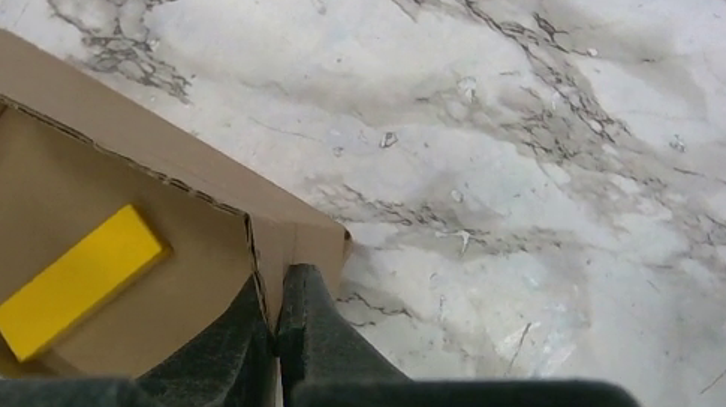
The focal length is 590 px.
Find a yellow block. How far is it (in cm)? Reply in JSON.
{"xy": [120, 247], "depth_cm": 27.4}
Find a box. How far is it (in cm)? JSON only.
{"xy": [36, 150], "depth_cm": 29.7}
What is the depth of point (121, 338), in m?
0.284
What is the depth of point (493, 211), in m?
0.273
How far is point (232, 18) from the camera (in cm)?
30.2
